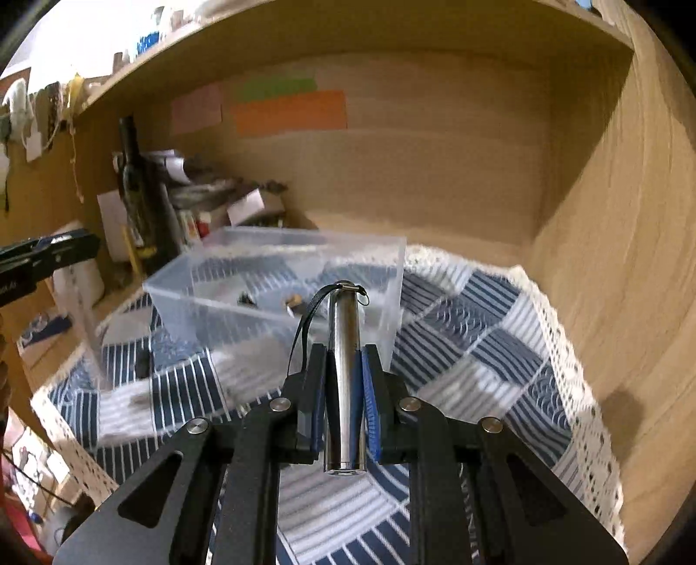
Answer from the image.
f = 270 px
What's the distance from my viewpoint to pixel 155,118? Tell me briefly.
16.1 inches.
What's the distance from my viewpoint to pixel 245,368? Tell me briefly.
9.4 inches.
What's the distance from my viewpoint to pixel 120,290? Tell me briefly.
14.6 inches.
What's the distance from my viewpoint to pixel 471,291? Tell me briefly.
12.8 inches.
What's the distance from my viewpoint to pixel 151,397? Tell me briefly.
7.8 inches.
What's the distance from my viewpoint to pixel 255,204? Tell me briefly.
15.5 inches.
Looking at this photo, what's the depth of pixel 235,243? Answer in a sentence.
The depth is 14.9 inches.
